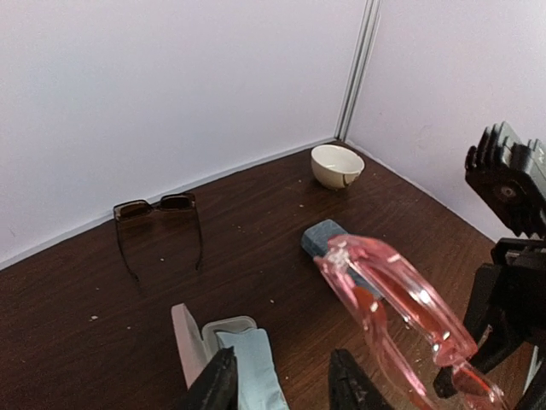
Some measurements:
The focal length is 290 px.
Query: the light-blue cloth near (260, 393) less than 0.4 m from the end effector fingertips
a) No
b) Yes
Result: b
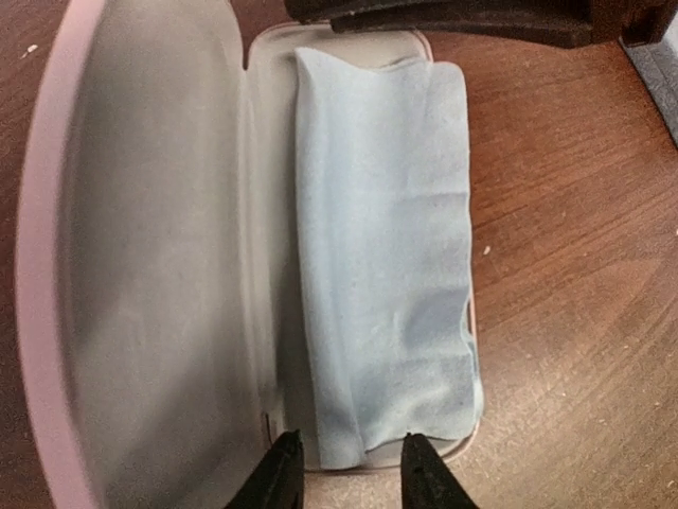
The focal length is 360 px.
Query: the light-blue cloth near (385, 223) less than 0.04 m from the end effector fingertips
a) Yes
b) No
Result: b
